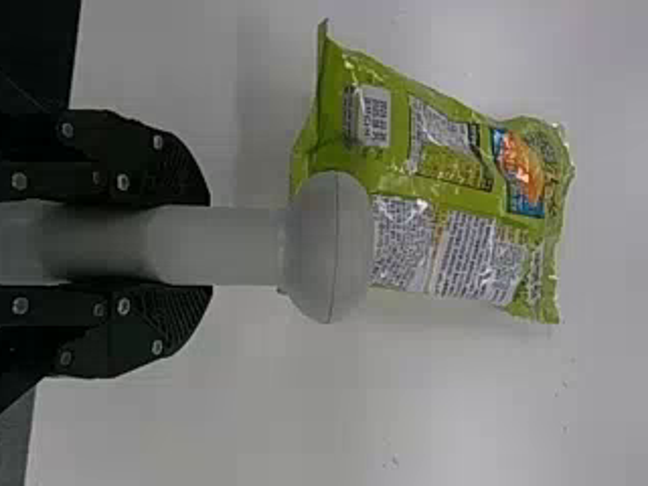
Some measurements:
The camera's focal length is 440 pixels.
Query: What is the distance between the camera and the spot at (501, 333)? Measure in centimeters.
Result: 34.7 centimeters.
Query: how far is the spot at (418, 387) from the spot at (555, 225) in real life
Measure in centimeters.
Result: 16.7 centimeters.
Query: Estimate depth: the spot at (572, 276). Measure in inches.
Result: 15.0 inches.
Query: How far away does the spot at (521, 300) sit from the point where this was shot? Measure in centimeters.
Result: 31.9 centimeters.
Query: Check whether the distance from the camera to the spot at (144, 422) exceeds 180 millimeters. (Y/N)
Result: Y.
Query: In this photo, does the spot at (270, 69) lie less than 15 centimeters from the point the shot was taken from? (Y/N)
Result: N.
